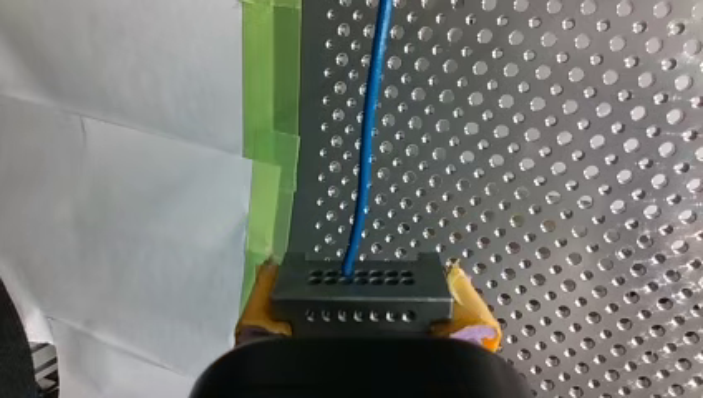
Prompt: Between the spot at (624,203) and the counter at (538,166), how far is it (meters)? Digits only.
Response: 0.058

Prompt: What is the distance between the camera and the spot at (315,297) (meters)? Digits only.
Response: 0.111

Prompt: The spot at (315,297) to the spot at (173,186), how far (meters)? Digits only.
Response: 0.380

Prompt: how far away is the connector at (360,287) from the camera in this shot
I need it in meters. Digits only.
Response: 0.114

